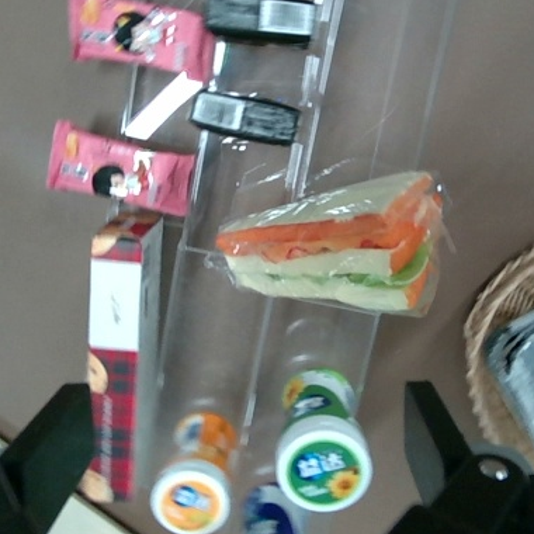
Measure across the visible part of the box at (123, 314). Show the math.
Physical span ~ 24.8 cm
Endpoints: (115, 499), (128, 212)
Apparent span = sqrt((128 - 115)**2 + (499 - 212)**2) = 287 px
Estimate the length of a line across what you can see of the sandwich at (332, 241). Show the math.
Physical span ~ 6.8 cm
Endpoints: (321, 195), (348, 304)
Apparent span = sqrt((348 - 321)**2 + (304 - 195)**2) = 112 px
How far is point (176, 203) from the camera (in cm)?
46.8
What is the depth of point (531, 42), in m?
0.49
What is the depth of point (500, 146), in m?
0.51
